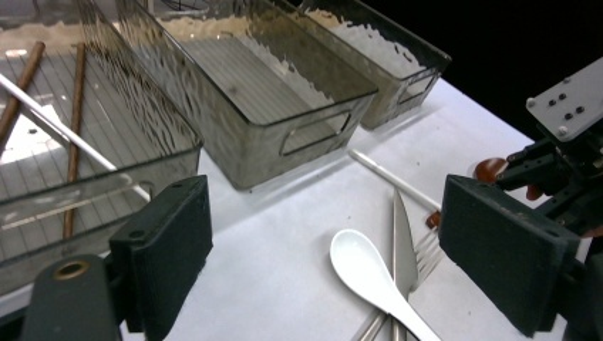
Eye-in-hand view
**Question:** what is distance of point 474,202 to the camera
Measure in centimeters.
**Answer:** 8.1 cm

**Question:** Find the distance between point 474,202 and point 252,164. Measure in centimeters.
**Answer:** 18.5 cm

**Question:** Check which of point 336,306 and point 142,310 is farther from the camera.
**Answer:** Point 336,306

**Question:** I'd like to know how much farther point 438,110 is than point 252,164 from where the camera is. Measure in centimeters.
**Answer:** 23.1 cm

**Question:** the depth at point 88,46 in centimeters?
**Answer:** 32.7 cm

